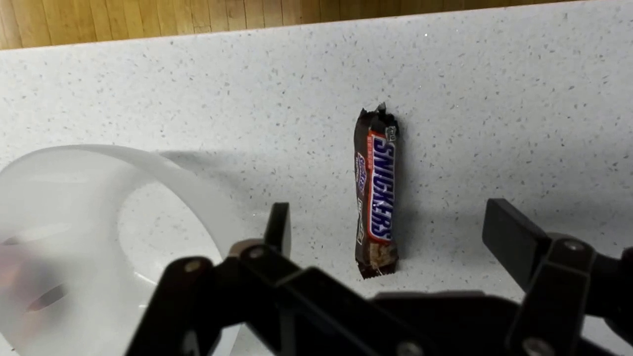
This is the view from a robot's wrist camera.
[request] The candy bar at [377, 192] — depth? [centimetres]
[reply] 25.8 cm
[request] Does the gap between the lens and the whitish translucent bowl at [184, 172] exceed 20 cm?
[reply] Yes
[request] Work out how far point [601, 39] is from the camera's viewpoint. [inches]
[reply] 9.3 in
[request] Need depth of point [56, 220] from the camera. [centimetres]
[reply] 30.8 cm
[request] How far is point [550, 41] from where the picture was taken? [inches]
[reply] 9.5 in
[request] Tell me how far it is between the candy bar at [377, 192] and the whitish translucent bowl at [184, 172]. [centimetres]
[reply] 13.5 cm
